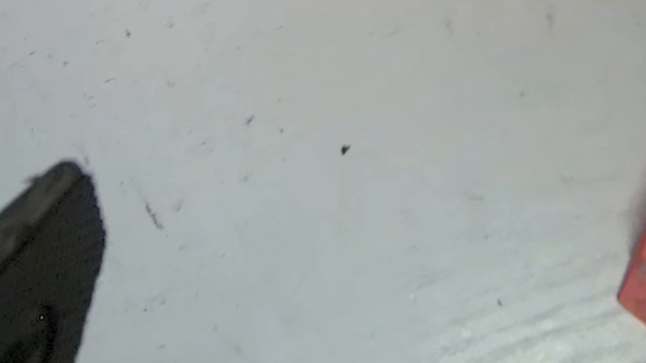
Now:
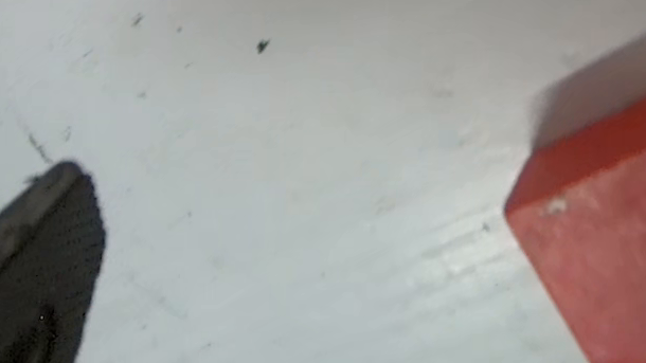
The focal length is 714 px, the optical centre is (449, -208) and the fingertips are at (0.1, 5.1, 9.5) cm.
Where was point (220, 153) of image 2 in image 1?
[301, 231]
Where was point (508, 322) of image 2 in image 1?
out of view
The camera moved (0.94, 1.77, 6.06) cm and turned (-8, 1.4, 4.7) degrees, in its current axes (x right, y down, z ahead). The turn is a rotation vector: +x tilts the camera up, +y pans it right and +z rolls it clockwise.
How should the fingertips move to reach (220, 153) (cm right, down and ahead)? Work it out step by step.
Same point in image 1: (301, 231)
Lens distortion: small
With the camera's turn undone = (301, 231) rotated by (8, -1.4, -4.7) degrees = (324, 116)
Parallax in x = 324 − 220 = 104 px
Pixels from centre = 324 − 449 = -125 px
Depth = (focal length × move right − pixels from centre × move ahead) ÷ parallax = (714 × 0.94 − (-125) × 6.06) ÷ 104 = (671.16 − (-757.5)) ÷ 104 = 1428.66 ÷ 104 = 13.7 cm
Right of the camera ≈ -4.4 cm
Down from the camera ≈ 6.5 cm
From the fingertips = (right, down, depth) − fingertips = (-4.4, 6.5, 13.7) − (0.1, 5.1, 9.5) = (-4.5, 1.4, 4.2) cm
Would closing now pinch that exact spot? no
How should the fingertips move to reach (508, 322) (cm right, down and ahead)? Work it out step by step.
Same point in image 1: out of view, so can't triangulate
Depth ≈ 12.1 cm
Right of the camera ≈ 1.0 cm
Down from the camera ≈ 8.4 cm
From the fingertips = (right, down, depth) − fingertips = (1.0, 8.4, 12.1) − (0.1, 5.1, 9.5) = (0.9, 3.3, 2.6) cm
Would closing now pinch that exact spot? no
